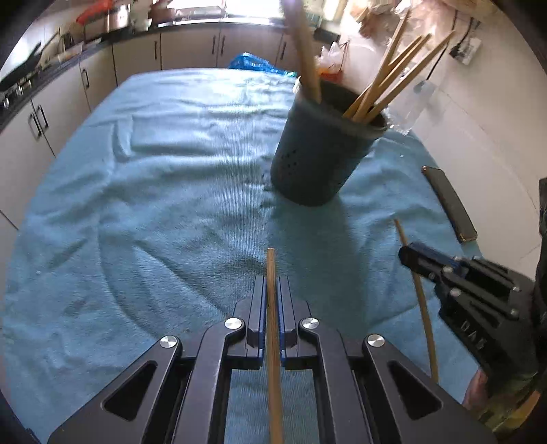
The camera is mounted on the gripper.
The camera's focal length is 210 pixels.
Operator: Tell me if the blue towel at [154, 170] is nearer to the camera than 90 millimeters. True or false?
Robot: false
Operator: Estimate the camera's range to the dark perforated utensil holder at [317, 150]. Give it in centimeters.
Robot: 14.6
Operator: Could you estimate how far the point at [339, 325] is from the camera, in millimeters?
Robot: 146
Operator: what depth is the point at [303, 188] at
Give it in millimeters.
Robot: 183
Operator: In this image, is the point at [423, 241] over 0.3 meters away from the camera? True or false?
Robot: false
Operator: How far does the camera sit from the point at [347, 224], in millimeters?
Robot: 200
